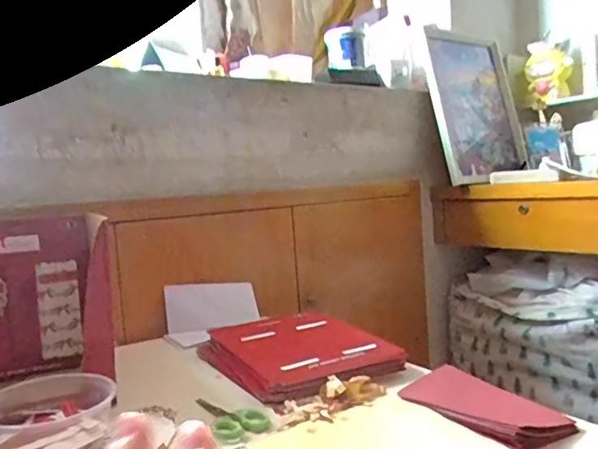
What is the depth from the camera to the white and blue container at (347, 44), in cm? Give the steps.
Edge pixels: (344, 25), (344, 69)
True span across the view ≈ 12.1 cm
Apparent span = 69 − 25 = 44 px
Focal length ≈ 530 px
Depth = focal length × true span / apparent span = 530 × 12.1 / 44 = 145.8 cm
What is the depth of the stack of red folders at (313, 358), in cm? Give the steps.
Edge pixels: (198, 348), (406, 361)
True span across the view ≈ 31.6 cm
Apparent span = √((406 − 198)² + (361 − 348)²) = 208 px
Depth = focal length × true span / apparent span = 530 × 31.6 / 208 = 80.5 cm
